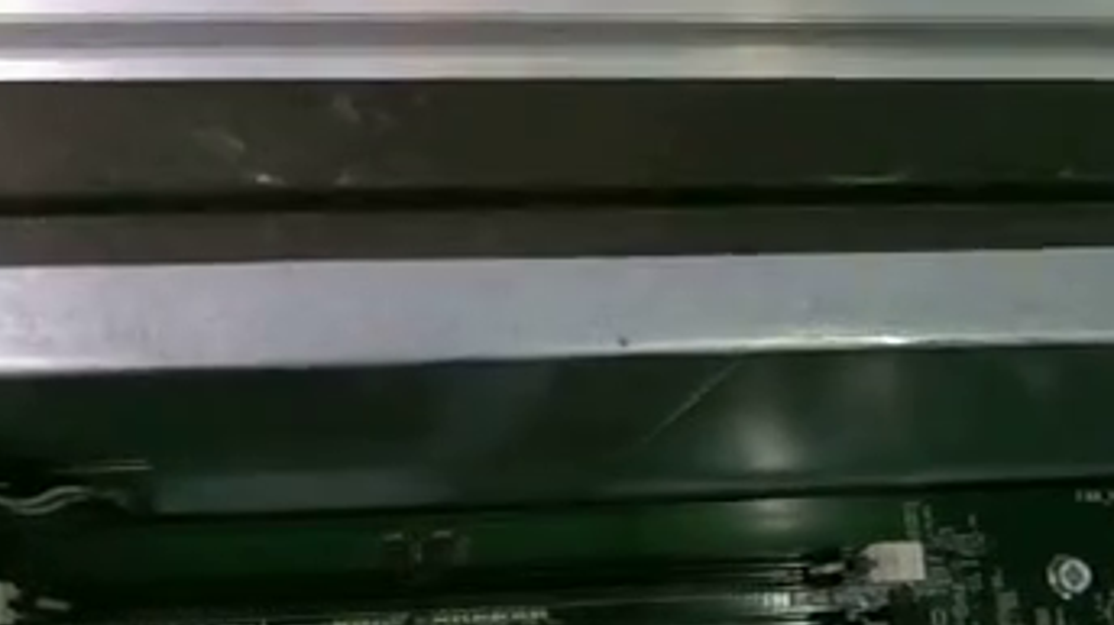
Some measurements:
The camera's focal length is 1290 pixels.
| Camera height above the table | 242 mm |
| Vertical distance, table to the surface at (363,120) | 168 mm |
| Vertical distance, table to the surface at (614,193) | 167 mm |
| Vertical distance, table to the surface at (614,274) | 166 mm |
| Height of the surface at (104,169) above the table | 168 mm |
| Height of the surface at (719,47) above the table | 0 mm |
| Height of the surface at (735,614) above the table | 19 mm |
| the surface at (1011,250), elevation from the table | 166 mm |
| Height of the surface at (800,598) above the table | 20 mm |
